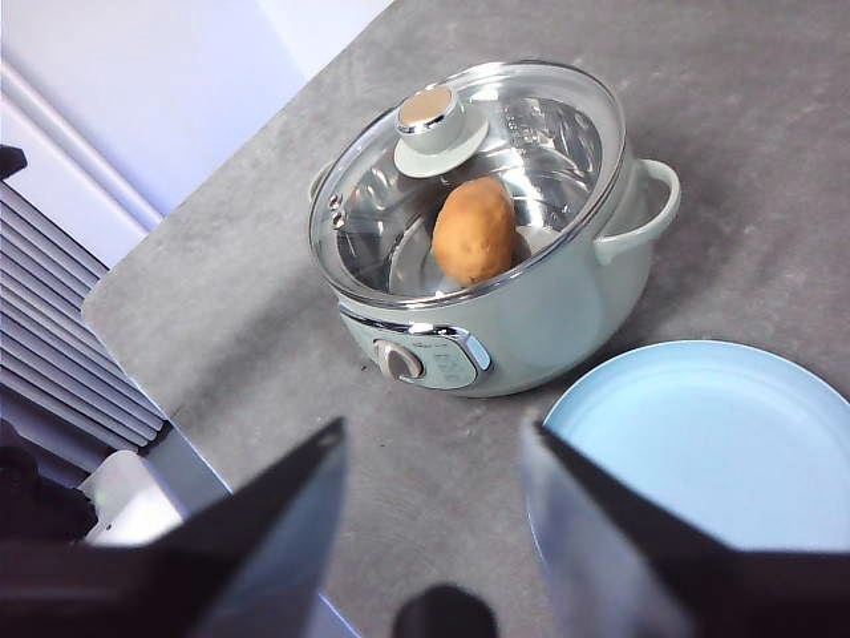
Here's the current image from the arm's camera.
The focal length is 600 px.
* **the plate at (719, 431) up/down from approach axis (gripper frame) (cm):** down 13
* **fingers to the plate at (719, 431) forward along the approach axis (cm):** 22
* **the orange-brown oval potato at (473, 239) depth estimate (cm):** 44
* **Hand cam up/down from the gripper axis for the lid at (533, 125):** up
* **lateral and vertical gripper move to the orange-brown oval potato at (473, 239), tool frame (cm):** right 3, down 3
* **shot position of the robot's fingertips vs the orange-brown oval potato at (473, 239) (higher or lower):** lower
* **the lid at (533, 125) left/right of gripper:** right
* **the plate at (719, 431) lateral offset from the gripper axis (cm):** right 18
